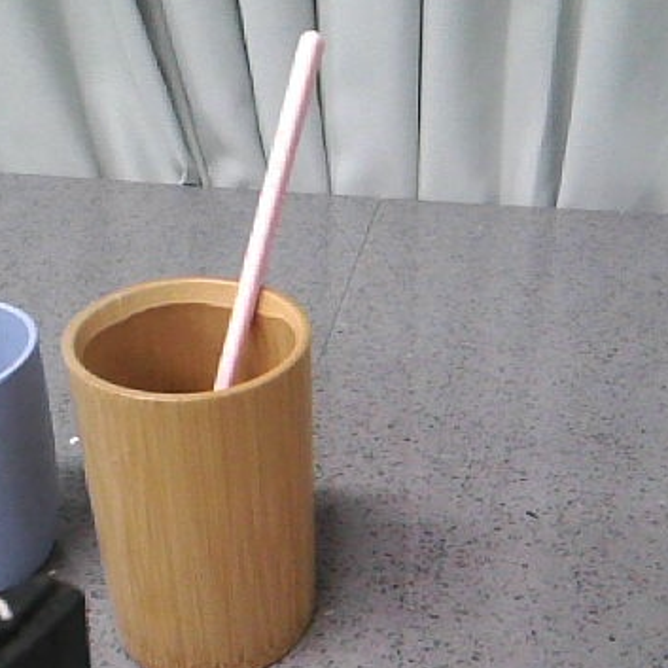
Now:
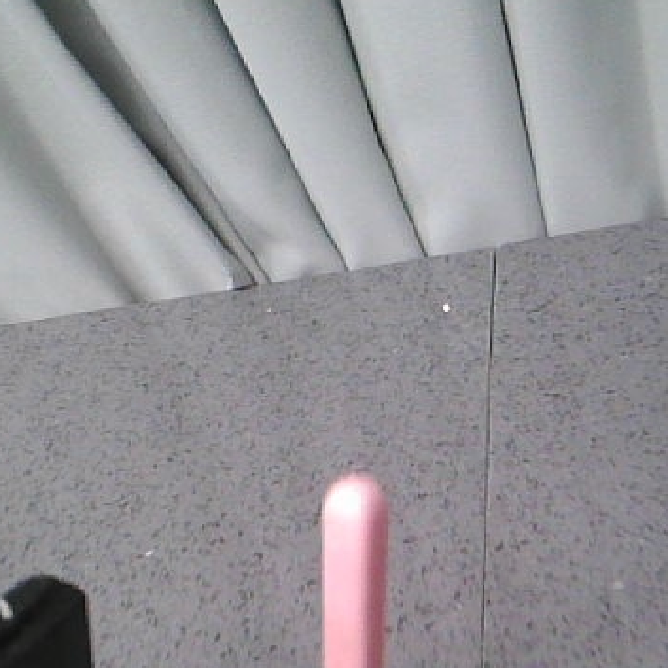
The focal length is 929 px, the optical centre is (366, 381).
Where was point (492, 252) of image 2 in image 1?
[377, 201]
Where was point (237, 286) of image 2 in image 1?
[187, 182]
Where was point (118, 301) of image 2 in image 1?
[89, 174]
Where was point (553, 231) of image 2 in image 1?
[421, 196]
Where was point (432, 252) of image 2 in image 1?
[336, 191]
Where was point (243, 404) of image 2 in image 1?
[177, 244]
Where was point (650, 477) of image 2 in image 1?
[442, 319]
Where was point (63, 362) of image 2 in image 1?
[39, 200]
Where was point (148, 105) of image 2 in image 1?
[164, 25]
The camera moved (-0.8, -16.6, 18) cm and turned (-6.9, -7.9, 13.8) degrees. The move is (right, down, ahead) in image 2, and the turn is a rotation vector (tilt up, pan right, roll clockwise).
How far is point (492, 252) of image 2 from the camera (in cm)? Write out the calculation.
In image 1: (377, 201)
Lens distortion: small
Corrected for the turn = (377, 201) rotated by (6.9, 7.9, -13.8) degrees = (448, 67)
Parallax in y = 67 - 252 = -185 px
Pixels from centre = 67 - 381 = -314 px
Depth = (focal length × move down - pixels from centre × move ahead) / parallax = (929 × (-16.6) - (-314) × 18) / (-185) = (-15421.4 - (-5652)) / (-185) = -9769.4 / (-185) = 52.8 cm
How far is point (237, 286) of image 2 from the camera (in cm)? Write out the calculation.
In image 1: (187, 182)
Lens distortion: small
Corrected for the turn = (187, 182) rotated by (6.9, 7.9, -13.8) degrees = (257, 102)
Parallax in y = 102 - 286 = -184 px
Pixels from centre = 102 - 381 = -279 px
Depth = (focal length × move down - pixels from centre × move ahead) / parallax = (929 × (-16.6) - (-279) × 18) / (-184) = (-15421.4 - (-5022)) / (-184) = -10399.4 / (-184) = 56.5 cm
